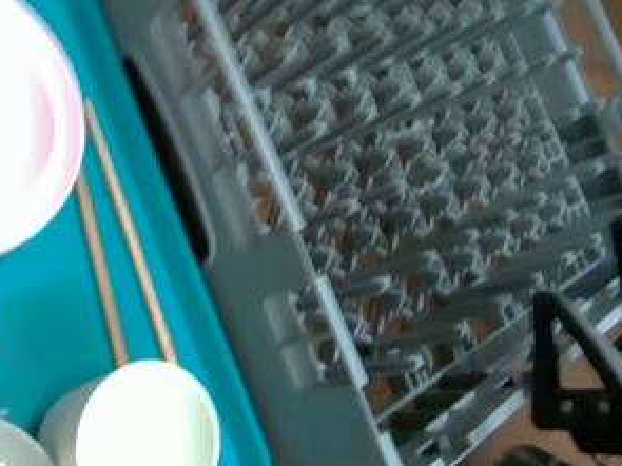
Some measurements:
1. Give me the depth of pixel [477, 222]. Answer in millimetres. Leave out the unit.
632
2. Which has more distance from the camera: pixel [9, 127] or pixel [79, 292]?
pixel [79, 292]
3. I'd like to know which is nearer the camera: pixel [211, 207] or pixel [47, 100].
pixel [47, 100]
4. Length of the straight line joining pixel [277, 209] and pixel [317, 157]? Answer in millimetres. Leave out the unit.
148
